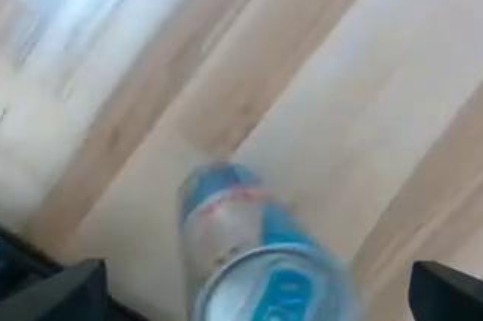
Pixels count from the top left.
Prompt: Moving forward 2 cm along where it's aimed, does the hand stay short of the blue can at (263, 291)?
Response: Yes.

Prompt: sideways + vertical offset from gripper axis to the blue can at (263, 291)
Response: 0.5 cm to the right / 2.4 cm down.

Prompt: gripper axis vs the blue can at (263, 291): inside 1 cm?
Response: No.

